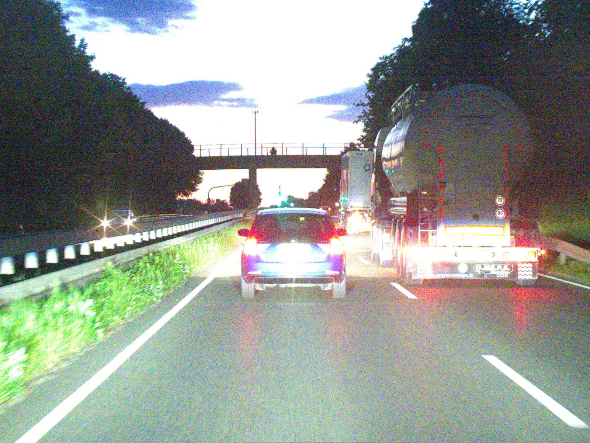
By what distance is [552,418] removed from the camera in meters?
8.97

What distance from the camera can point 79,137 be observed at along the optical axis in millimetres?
76518

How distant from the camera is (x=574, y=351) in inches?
521

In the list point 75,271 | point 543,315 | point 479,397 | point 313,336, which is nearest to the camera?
point 479,397

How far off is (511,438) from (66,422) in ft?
9.98

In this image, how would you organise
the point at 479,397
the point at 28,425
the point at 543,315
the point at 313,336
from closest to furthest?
the point at 28,425 → the point at 479,397 → the point at 313,336 → the point at 543,315

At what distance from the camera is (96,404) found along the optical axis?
9.55 m

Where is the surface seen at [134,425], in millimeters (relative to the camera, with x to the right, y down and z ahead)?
(-1098, 1385, 8658)

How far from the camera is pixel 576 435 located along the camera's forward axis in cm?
844

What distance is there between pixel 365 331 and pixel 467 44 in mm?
46178

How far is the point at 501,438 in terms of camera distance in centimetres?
823

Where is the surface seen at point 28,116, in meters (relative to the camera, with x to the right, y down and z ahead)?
(-13.63, -5.36, 64.86)

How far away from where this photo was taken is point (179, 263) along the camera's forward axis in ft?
75.7

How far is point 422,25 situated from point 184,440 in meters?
61.1

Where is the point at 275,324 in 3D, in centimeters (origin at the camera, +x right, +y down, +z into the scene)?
(-25, 129, 1587)

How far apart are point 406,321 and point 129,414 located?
25.3 feet

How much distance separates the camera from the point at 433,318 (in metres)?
16.9

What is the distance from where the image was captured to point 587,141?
76448mm

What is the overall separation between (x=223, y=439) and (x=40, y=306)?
406cm

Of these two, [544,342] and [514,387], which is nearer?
[514,387]

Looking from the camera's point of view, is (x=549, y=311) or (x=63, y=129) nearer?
(x=549, y=311)

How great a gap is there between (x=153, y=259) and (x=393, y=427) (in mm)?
12963
